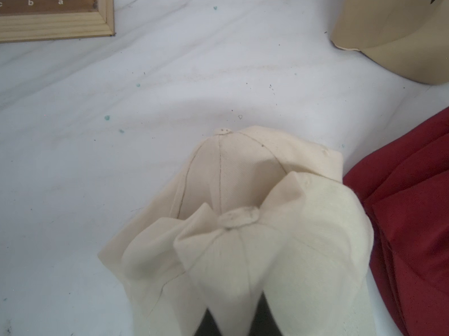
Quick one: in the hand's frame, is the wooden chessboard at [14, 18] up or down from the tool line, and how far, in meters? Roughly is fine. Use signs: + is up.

0.12

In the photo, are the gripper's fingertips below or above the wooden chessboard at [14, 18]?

below

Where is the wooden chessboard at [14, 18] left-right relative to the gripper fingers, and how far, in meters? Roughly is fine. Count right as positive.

-0.21

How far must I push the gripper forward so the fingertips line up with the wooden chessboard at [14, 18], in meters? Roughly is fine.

0.15

